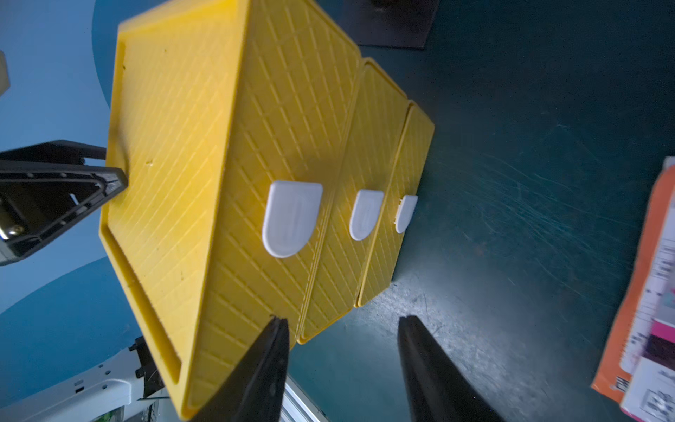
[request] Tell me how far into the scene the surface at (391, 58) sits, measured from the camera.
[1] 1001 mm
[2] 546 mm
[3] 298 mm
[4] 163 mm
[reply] 3
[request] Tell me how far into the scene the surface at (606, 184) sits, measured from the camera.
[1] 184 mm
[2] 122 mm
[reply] 1
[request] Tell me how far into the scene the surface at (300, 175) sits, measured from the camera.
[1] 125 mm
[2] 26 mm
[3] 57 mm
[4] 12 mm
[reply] 1
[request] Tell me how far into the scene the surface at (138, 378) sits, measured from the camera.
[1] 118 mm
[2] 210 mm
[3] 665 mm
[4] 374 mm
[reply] 4
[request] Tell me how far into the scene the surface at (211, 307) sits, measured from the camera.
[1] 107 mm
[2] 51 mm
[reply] 1
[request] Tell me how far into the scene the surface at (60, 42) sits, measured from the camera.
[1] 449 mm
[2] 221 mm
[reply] 1
